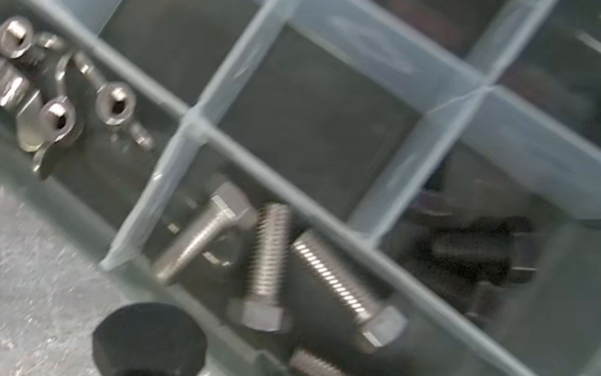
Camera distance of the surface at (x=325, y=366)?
21.1 cm

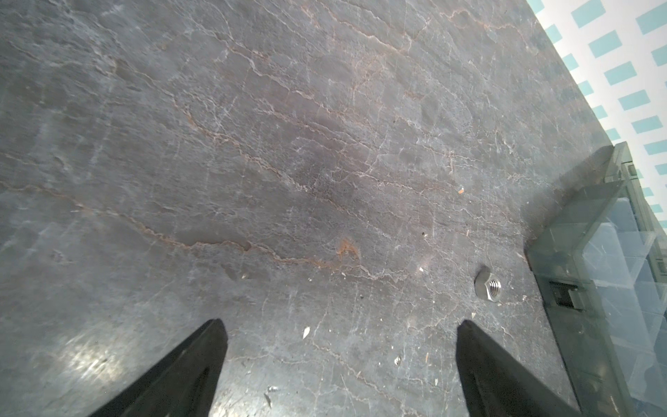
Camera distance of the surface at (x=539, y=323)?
26.9 cm

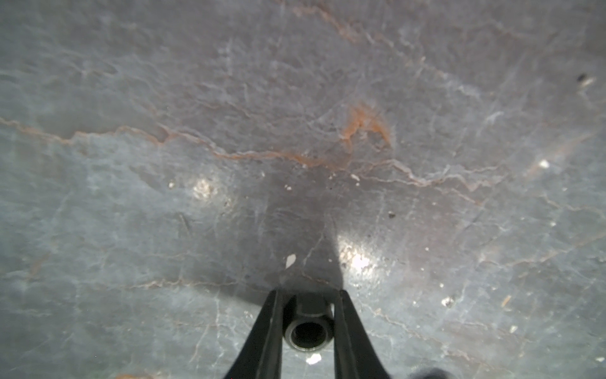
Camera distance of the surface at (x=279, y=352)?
8.6 cm

